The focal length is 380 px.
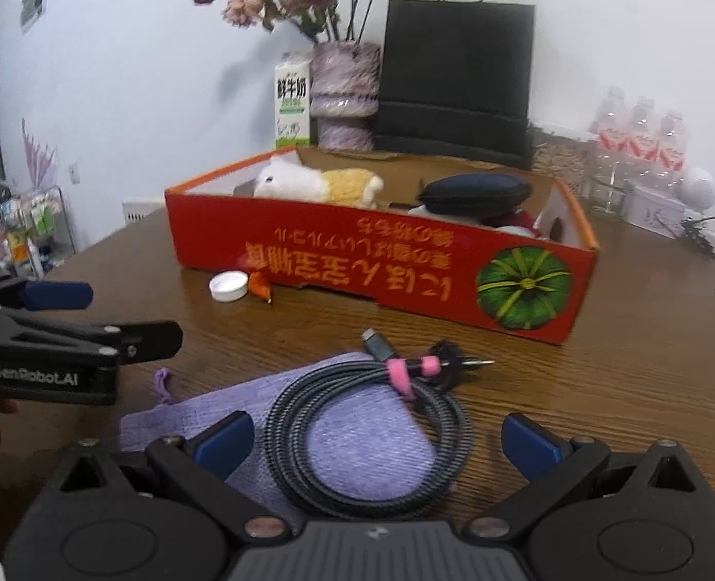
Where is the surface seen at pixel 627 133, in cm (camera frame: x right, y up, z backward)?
(46.2, 28.8, -50.4)

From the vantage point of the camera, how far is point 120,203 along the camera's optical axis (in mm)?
1196

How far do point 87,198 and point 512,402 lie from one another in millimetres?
1697

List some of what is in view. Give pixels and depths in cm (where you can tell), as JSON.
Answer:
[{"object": "dark blue pouch", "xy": [474, 193], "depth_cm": 25.3}, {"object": "coiled braided cable", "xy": [368, 442]}, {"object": "white bottle cap", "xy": [230, 285], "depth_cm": 28.0}, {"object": "orange wrapper", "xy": [261, 285], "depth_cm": 27.8}, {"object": "red cardboard box", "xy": [379, 267], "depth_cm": 25.1}]

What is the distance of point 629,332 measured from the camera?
9.59 inches

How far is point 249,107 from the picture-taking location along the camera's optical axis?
0.837m

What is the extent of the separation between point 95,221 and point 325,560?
1.724 metres

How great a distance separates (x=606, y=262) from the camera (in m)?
0.354

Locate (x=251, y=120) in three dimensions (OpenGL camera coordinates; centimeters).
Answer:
(-26.3, 42.0, -85.2)

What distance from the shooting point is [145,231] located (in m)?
0.427

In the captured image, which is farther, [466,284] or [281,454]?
[466,284]

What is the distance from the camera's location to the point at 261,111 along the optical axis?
83.1 cm

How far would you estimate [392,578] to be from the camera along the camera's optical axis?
0.041 m

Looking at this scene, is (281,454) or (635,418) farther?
(635,418)

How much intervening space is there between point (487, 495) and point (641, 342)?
193 millimetres

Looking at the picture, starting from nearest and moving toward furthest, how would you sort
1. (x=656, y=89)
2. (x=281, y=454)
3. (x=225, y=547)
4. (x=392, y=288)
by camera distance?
(x=225, y=547)
(x=281, y=454)
(x=392, y=288)
(x=656, y=89)

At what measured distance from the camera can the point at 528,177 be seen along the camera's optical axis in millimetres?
386

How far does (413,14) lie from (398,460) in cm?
66.1
